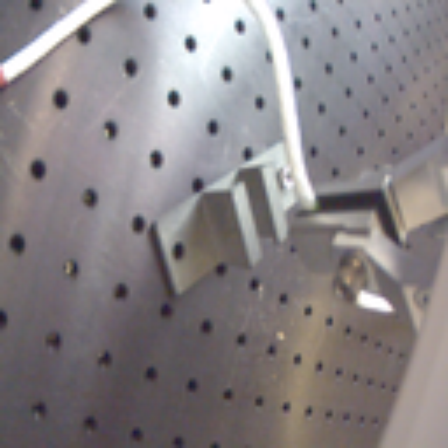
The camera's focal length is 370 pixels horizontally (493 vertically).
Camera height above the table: 164 mm
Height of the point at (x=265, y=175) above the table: 28 mm
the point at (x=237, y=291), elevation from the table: 0 mm
